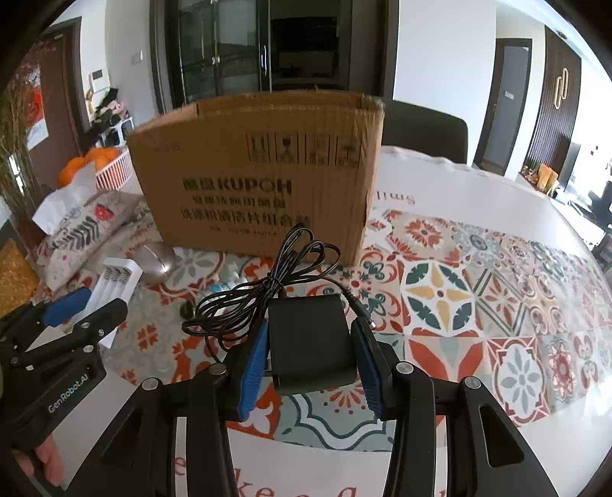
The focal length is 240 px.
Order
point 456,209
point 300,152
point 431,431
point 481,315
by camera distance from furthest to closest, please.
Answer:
point 456,209
point 481,315
point 300,152
point 431,431

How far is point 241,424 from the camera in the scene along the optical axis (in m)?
0.137

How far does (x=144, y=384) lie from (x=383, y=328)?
181mm

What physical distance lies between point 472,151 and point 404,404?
5.414 ft

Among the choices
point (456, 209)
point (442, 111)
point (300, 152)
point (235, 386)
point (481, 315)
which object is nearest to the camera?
point (235, 386)

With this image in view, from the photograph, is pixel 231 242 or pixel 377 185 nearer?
pixel 231 242

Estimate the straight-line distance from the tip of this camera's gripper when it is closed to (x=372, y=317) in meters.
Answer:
0.091

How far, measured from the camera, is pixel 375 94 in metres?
1.188

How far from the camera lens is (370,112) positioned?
0.127 meters

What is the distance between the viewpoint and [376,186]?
0.365 metres

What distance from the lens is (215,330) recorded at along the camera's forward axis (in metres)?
0.133

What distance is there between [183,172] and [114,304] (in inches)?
4.94

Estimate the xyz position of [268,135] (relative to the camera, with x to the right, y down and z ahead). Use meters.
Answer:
(-0.029, -0.090, 0.148)

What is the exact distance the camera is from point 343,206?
0.605 ft

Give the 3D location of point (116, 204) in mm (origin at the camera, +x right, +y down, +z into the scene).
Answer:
(-311, -95, 278)

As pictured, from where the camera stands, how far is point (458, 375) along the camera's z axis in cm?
15.6

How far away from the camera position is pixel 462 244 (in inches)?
10.63

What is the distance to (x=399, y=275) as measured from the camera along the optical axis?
23.4 cm

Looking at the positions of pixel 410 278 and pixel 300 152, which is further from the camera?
pixel 410 278

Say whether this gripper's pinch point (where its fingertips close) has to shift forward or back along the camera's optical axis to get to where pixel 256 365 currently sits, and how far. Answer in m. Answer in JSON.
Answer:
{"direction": "back", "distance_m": 0.042}

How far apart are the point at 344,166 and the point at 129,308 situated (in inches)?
10.02

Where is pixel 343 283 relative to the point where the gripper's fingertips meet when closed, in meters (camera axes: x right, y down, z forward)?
(0.032, -0.017, 0.098)

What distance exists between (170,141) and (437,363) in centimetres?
29.5

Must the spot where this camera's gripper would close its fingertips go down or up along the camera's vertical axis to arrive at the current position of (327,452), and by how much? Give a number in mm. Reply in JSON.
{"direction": "down", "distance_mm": 94}

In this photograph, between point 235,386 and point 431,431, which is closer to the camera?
point 431,431

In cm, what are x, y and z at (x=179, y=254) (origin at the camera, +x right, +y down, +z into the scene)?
(-15.7, -1.1, 25.4)

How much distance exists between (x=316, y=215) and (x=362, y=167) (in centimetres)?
5.7
